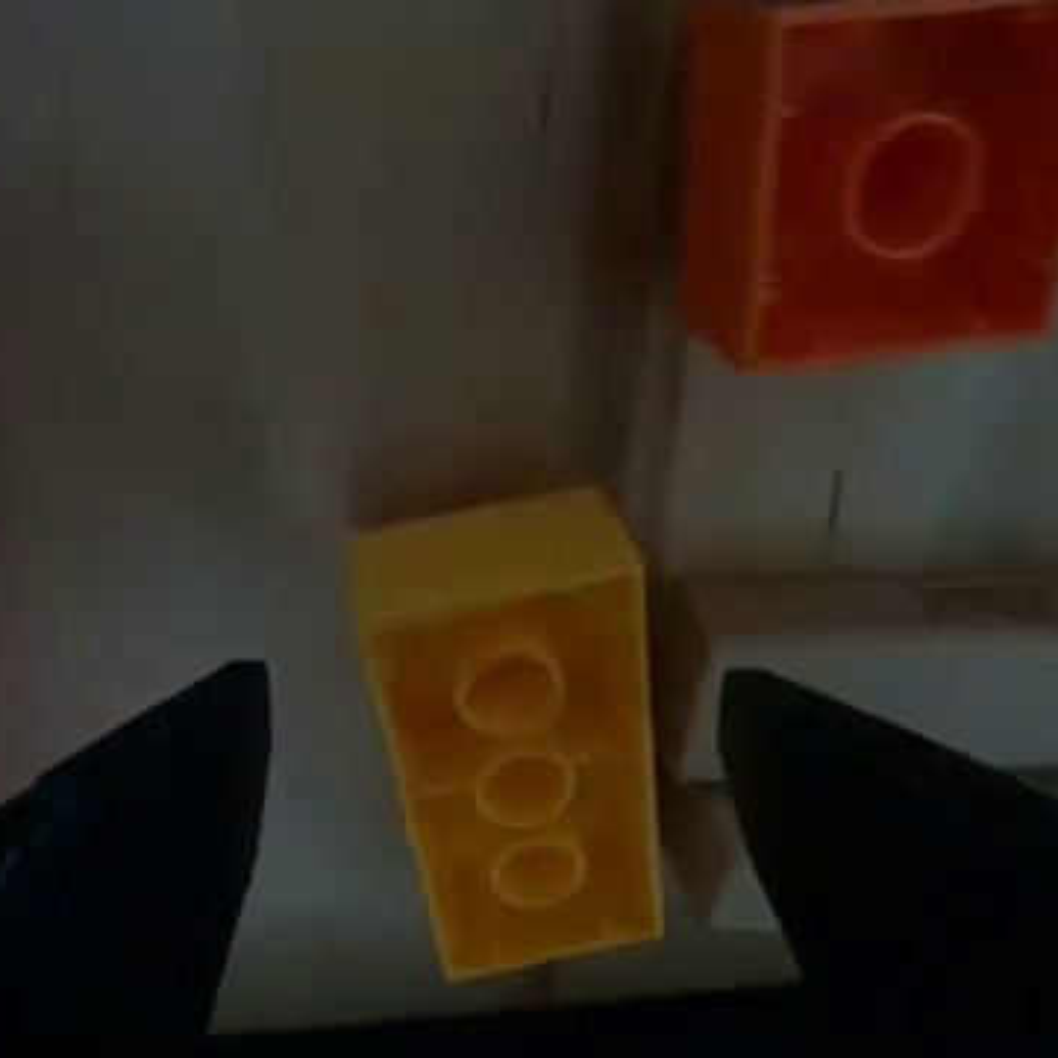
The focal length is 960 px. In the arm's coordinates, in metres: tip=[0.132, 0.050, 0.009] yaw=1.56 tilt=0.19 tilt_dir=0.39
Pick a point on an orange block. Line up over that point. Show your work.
Orange block: at (501, 618)
Going straight down, the gripper lands at: (502, 673)
Gap right in the picture: about 0.000 m
Gap up in the picture: about 0.007 m
Picture right, in the arm's axes = (cos(yaw), sin(yaw)) = (cos(1.56), sin(1.56)) = (0.011, 1.000)
Picture up, in the arm's axes = (-sin(yaw), cos(yaw)) = (-1.000, 0.011)
Move = gap right * picture right + gap up * picture up = 0.000 * (0.011, 1.000) + 0.007 * (-1.000, 0.011) = (-0.007, 0.000) m
Goal = tip + move = (0.132, 0.050) + (-0.007, 0.000) = (0.125, 0.050) m
Distance to move = sqrt((-0.007)^2 + 0.000^2) = 0.007 m
Already lined up (within 0.02 m)? 0.007 < 0.02, so yes
